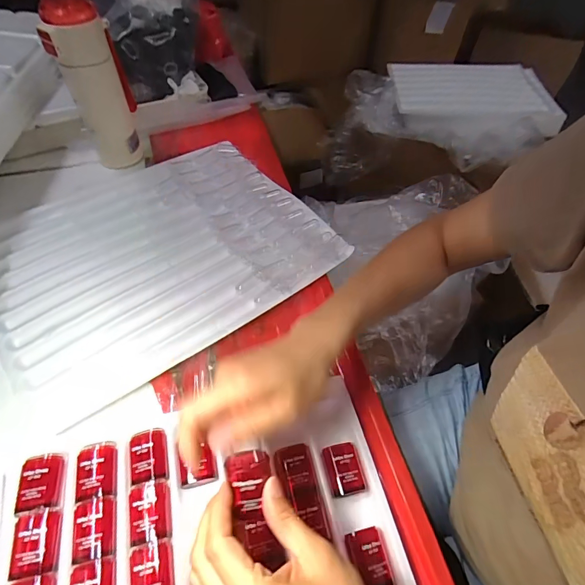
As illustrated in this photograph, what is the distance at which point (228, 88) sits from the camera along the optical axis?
26.75 inches

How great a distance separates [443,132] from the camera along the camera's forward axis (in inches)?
39.09

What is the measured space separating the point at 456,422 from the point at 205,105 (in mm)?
615

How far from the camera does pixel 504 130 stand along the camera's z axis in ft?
3.201

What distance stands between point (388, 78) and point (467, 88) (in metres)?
0.225

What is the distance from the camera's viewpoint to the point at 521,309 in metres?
0.883

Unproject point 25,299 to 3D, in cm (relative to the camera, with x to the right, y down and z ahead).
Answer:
(-30.1, 0.8, 43.5)

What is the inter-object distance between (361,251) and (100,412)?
1.800ft

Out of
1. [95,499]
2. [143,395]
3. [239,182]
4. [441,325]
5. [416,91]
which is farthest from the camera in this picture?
[416,91]

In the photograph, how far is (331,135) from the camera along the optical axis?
1.201m

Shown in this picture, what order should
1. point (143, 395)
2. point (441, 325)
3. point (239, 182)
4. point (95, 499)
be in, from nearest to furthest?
point (95, 499), point (143, 395), point (239, 182), point (441, 325)

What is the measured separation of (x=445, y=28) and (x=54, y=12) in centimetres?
140.7

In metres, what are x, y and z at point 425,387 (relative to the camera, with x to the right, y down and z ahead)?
(0.168, 0.120, 0.480)

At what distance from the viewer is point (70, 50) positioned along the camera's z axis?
1.481 feet

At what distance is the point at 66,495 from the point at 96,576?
0.067 m

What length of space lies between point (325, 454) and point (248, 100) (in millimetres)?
593

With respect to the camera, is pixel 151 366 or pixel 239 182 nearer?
pixel 151 366

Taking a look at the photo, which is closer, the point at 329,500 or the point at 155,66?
the point at 329,500

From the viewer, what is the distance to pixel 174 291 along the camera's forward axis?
17.63 inches

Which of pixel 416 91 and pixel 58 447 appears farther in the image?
pixel 416 91

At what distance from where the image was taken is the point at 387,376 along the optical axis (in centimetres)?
91.3

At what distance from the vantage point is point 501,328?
89.7 cm

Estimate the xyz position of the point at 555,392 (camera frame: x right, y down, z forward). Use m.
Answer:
(0.174, 0.066, 0.251)
